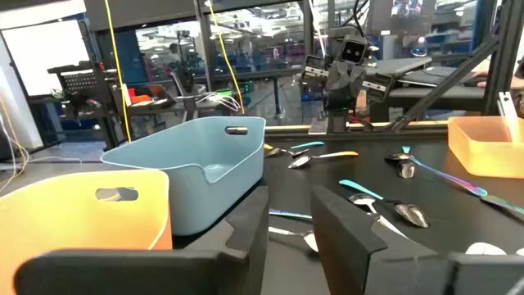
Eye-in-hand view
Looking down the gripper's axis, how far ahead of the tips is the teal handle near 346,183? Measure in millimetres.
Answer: 346
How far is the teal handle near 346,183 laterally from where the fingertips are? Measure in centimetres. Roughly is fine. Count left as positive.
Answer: -14
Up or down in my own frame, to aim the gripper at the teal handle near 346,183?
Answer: down
